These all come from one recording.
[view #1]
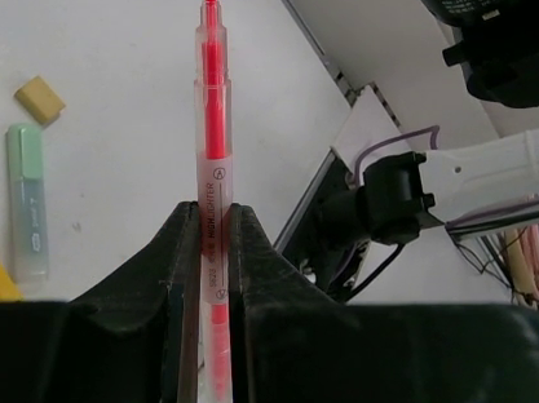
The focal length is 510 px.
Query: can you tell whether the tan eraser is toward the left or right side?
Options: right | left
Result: left
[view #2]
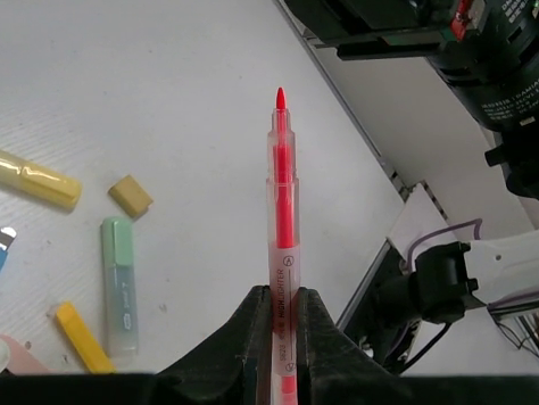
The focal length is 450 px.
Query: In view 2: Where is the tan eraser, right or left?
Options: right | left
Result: left
